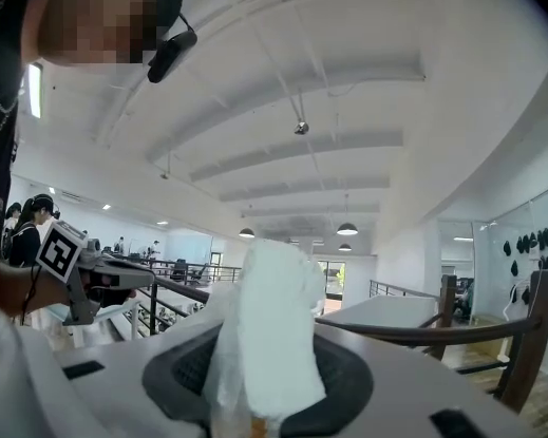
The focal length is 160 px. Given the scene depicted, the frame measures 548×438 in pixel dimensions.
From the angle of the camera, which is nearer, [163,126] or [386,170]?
[163,126]

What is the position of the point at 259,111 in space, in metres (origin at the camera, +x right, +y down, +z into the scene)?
(-0.205, -1.639, 2.201)

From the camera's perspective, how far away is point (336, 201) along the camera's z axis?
16.675ft

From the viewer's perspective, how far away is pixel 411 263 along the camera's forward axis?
265.3cm

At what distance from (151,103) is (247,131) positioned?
1.768 metres

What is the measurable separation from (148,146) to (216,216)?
126.61 inches

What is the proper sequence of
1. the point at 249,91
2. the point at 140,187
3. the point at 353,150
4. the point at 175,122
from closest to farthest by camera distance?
the point at 249,91
the point at 175,122
the point at 353,150
the point at 140,187

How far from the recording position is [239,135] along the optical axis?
9.759 feet

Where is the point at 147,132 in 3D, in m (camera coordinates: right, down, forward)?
(-2.542, -1.850, 2.541)

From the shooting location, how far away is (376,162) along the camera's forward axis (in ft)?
10.536

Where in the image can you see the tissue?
(272, 322)

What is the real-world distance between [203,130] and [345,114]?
242.0 centimetres

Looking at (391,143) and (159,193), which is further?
(159,193)

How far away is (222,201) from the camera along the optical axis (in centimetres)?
558.6

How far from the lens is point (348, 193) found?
14.821 feet

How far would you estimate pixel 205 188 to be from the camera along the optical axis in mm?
5226

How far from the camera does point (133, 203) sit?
355.3 cm

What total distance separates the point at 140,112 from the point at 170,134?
2.479ft
